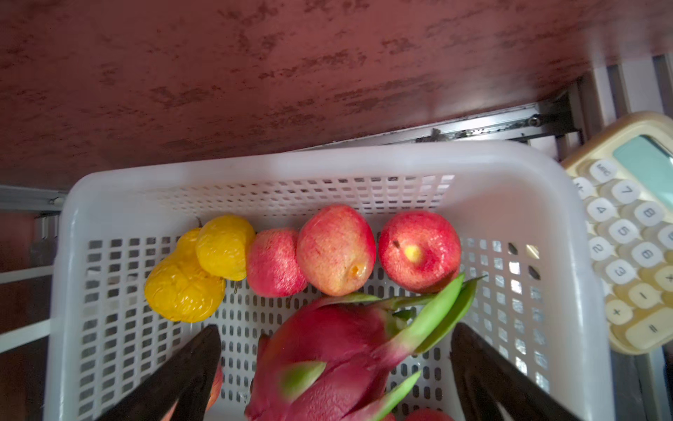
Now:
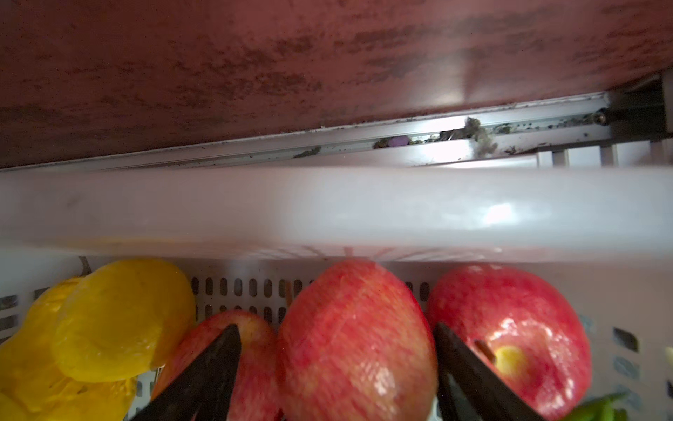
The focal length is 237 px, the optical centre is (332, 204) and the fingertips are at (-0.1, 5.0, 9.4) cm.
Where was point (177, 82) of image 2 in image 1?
[250, 123]
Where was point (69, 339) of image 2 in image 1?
[204, 244]
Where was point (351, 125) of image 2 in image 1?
[353, 139]
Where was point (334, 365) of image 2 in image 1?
[311, 236]
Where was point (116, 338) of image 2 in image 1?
[223, 246]
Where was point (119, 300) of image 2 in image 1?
[224, 230]
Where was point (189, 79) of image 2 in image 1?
[256, 121]
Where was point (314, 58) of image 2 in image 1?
[316, 106]
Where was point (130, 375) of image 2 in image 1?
[225, 273]
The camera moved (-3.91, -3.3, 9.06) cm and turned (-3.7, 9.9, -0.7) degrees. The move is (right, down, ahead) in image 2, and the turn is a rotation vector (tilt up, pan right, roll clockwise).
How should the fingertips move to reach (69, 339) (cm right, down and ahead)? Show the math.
In image 1: (204, 244)
Lens distortion: small
With the camera's turn undone = (204, 244) rotated by (3.7, -9.9, 0.7) degrees = (146, 230)
Disparity in y = 230 - 339 = -109 px
Pixels from centre = 230 - 204 = 26 px
Depth = (focal length * move down - pixels from centre * move ahead) / disparity = (237 * (-3.3) - 26 * 9.06) / (-109) = (-782.1 - 235.56) / (-109) = -1017.66 / (-109) = 9.3 cm
Right of the camera ≈ -10.3 cm
Down from the camera ≈ 5.0 cm
Offset = (right, down, depth) - fingertips = (-10.3, 5.0, 9.3) - (-0.1, 5.0, 9.4) = (-10.2, 0.0, -0.1) cm
Would closing now pinch that exact spot? no
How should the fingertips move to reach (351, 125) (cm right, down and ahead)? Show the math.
In image 1: (353, 139)
Lens distortion: small
With the camera's turn undone = (353, 139) rotated by (3.7, -9.9, 0.7) degrees = (313, 122)
Disparity in x = 313 - 351 = -38 px
Pixels from centre = 313 - 332 = -19 px
Depth = (focal length * move right - pixels from centre * move ahead) / disparity = (237 * (-3.91) - (-19) * 9.06) / (-38) = (-926.67 - (-172.14)) / (-38) = -754.53 / (-38) = 19.9 cm
Right of the camera ≈ 1.6 cm
Down from the camera ≈ -6.2 cm
Offset = (right, down, depth) - fingertips = (1.6, -6.2, 19.9) - (-0.1, 5.0, 9.4) = (1.7, -11.2, 10.5) cm
Would closing now pinch that exact spot? no
